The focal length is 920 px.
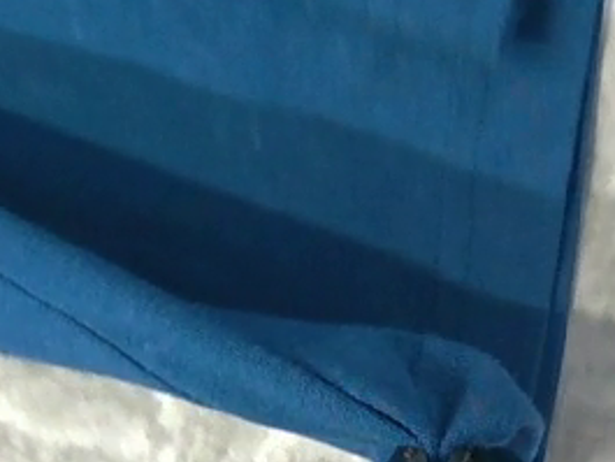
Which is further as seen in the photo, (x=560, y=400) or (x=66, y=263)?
(x=66, y=263)

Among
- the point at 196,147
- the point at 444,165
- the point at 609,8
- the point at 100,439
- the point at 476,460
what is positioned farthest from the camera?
the point at 100,439

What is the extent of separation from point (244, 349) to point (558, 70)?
0.092 m

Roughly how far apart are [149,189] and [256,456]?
0.069 m

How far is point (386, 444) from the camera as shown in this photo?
0.194 meters

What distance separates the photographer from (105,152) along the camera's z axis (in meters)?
0.222

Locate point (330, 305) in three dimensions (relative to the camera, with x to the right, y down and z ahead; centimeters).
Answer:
(0.5, 1.7, 20.6)

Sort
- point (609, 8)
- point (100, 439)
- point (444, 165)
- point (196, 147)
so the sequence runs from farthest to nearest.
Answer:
point (100, 439)
point (196, 147)
point (444, 165)
point (609, 8)

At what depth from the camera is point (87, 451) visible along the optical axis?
251mm

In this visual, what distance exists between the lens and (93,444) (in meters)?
0.250

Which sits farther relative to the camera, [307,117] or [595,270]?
[307,117]

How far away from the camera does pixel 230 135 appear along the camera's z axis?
0.679 feet

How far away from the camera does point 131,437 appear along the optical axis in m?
0.243

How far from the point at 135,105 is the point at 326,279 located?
0.057m

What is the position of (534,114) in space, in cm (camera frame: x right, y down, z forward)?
(4.4, -2.2, 17.5)

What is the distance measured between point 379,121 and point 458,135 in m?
0.017

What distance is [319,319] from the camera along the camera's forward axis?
208 millimetres

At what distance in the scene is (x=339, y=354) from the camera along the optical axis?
0.200 m

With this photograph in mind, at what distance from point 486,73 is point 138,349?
10.6 centimetres

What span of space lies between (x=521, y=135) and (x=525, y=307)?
0.035m

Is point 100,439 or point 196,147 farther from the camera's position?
point 100,439

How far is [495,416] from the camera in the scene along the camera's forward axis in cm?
17.5

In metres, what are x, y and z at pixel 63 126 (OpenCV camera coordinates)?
(-0.054, -0.023, 0.226)
